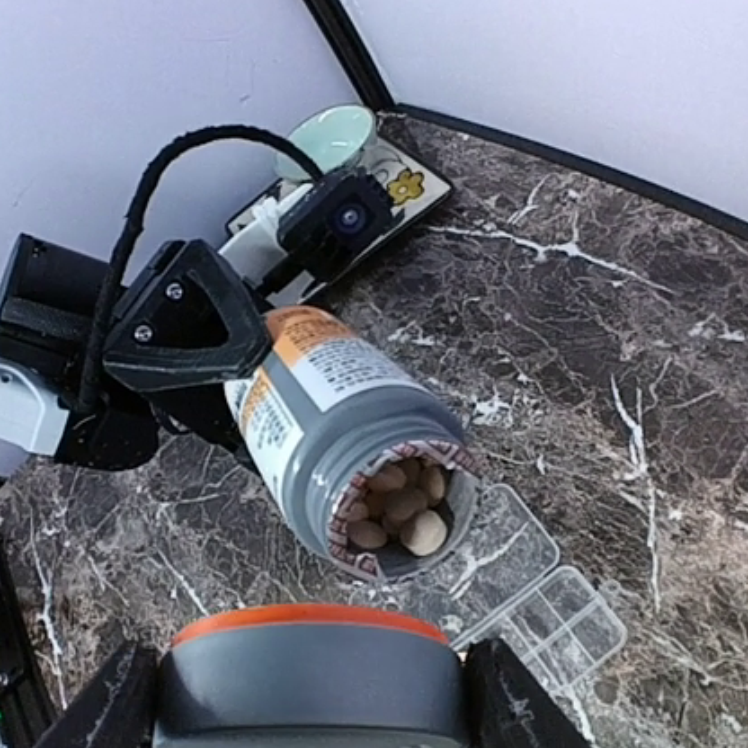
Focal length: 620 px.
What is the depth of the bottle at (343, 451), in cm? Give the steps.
True size ≈ 5.0 cm
Endpoints: (286, 521), (407, 374)
Apparent size = √((407 - 286)² + (521 - 374)²) = 190 px
Distance from the camera = focal length × true size / apparent size = 620 × 5.0 / 190 = 16.3 cm
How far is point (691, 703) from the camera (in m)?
0.268
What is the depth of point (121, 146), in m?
0.649
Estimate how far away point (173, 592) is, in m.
0.488
